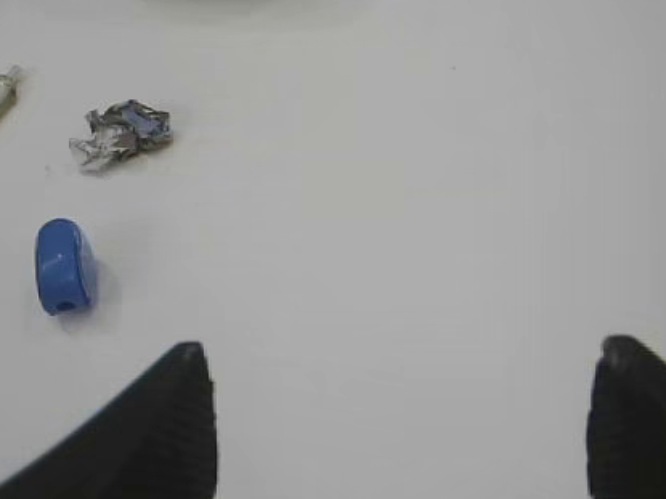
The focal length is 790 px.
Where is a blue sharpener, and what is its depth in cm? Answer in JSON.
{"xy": [61, 267], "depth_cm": 34.8}
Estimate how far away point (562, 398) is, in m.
0.36
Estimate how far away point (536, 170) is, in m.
0.44
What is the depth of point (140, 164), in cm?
42.7
